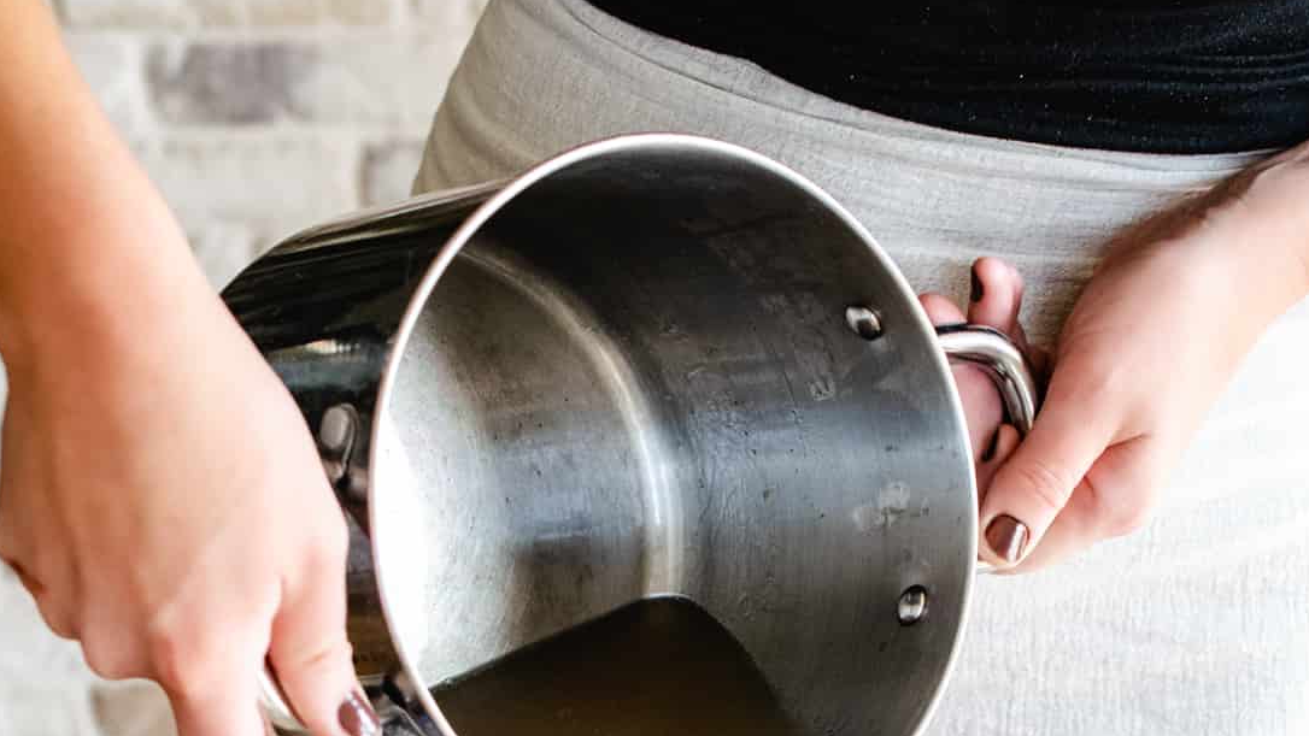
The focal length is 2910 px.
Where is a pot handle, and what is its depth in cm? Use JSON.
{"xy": [998, 370], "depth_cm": 108.8}
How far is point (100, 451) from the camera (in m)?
0.855
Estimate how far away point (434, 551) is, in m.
1.021
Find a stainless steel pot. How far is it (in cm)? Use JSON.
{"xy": [623, 470], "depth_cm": 108.4}
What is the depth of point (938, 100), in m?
1.168
